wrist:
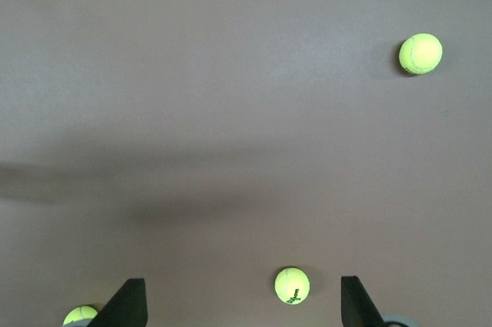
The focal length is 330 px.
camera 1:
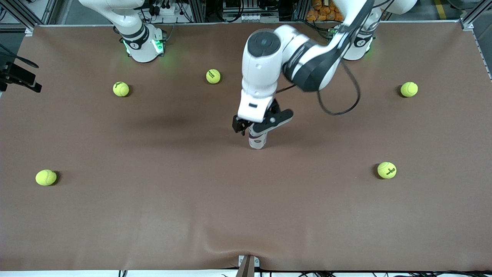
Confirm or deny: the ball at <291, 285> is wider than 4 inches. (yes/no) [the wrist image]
No.
